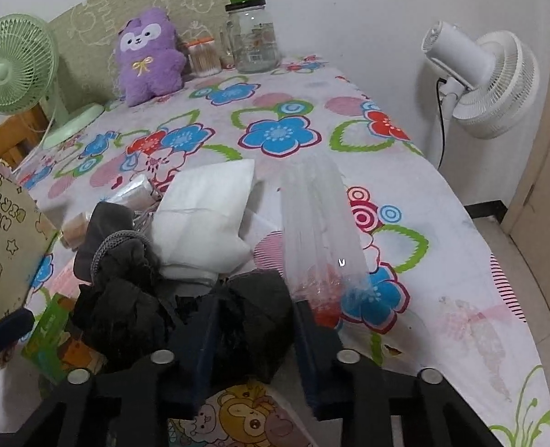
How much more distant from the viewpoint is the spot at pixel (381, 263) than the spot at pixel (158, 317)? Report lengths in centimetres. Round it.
5 cm.
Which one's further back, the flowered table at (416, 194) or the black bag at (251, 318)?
The flowered table.
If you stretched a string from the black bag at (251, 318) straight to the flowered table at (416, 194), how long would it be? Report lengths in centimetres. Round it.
16 cm.
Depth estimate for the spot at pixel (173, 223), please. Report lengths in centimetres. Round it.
17 cm.
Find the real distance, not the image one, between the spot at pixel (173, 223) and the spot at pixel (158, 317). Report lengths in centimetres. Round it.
7 cm.
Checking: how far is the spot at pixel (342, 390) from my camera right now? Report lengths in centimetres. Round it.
7 cm.
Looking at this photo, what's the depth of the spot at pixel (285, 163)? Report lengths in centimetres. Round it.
24 cm.
